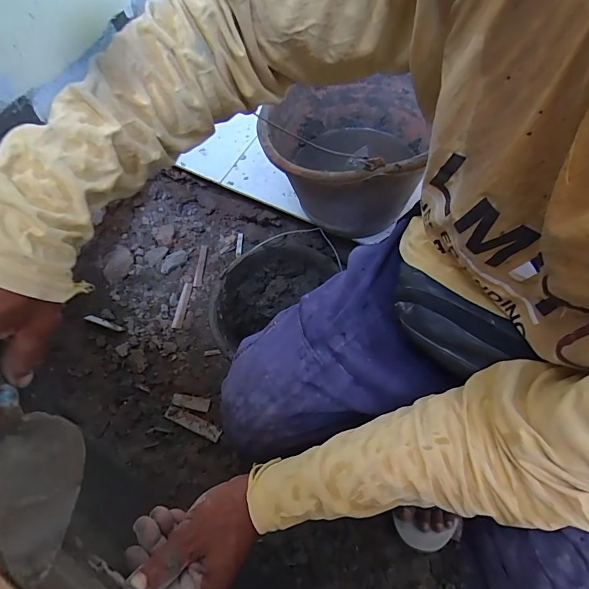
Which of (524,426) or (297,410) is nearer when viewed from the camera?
(524,426)

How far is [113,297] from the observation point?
2.768ft

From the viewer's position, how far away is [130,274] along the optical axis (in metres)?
0.868

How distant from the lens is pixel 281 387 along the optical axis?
1.390ft

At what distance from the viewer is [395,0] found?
0.232m

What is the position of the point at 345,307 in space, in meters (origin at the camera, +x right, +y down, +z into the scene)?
(0.060, 0.016, 0.442)

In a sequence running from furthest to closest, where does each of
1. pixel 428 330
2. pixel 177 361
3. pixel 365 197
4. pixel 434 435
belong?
pixel 177 361 > pixel 365 197 > pixel 428 330 > pixel 434 435

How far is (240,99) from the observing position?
1.049ft

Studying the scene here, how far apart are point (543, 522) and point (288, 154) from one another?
607 mm

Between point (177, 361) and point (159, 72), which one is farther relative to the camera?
point (177, 361)

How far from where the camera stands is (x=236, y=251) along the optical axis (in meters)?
0.874

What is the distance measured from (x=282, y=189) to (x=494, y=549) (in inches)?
24.83

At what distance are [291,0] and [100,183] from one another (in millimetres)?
175

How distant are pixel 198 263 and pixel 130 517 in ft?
1.666

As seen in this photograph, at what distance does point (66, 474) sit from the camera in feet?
1.020

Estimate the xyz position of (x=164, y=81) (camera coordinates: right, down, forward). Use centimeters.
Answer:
(-9.1, -15.0, 26.7)

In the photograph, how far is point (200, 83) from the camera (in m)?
0.281

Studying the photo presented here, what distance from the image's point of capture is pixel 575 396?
25.7 centimetres

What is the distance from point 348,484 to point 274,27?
0.366 m

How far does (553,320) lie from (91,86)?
37.2cm

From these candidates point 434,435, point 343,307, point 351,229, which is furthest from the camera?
point 351,229

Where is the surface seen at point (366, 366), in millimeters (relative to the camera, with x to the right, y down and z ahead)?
(81, 81, 430)
